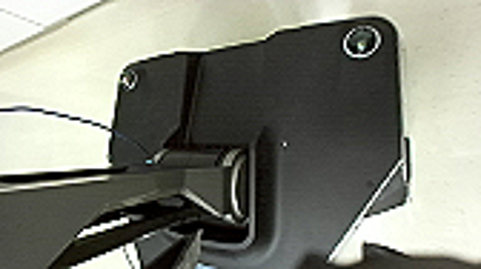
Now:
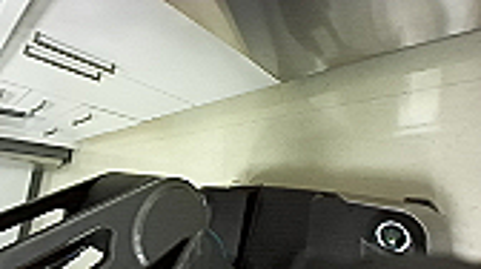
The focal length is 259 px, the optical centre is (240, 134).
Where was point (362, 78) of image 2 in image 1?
out of view
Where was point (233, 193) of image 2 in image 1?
[169, 58]
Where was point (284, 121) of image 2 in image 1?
out of view
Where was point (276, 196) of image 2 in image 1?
[222, 54]
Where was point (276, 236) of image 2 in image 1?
[226, 94]
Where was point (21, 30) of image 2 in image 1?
out of view
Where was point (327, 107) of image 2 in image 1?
out of view
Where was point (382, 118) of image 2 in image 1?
out of view
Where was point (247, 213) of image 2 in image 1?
[189, 76]
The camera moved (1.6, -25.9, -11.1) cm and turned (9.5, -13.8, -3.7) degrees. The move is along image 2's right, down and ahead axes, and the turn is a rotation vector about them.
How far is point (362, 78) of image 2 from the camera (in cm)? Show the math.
In image 1: out of view, so can't triangulate
Depth by eye ≈ 86.9 cm
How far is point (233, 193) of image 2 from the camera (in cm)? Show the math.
In image 1: (169, 58)
Lens distortion: small
Without the rotation = (169, 58) rotated by (-9.5, 13.8, 3.7) degrees = (238, 103)
Disparity in y = 103 - 193 = -90 px
Pixels from centre = 103 - 134 = -31 px
Depth = (focal length · move down - pixels from centre · move ahead) / disparity = (259 · (-25.9) - (-31) · (-11.1)) / (-90) = (-6708.1 - 344.1) / (-90) = -7052.2 / (-90) = 78.4 cm
